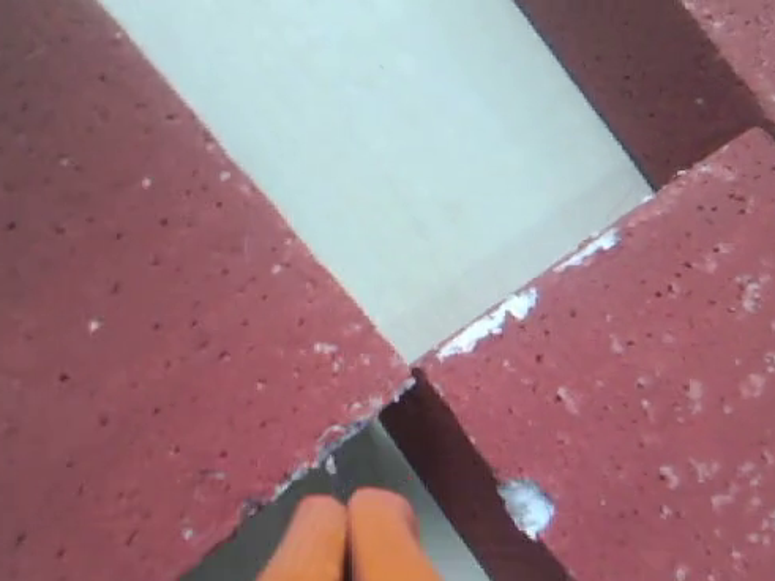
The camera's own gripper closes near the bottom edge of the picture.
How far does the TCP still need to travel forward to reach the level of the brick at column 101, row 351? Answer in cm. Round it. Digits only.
5
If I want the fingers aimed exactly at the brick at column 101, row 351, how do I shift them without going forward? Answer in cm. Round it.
left 5, up 2
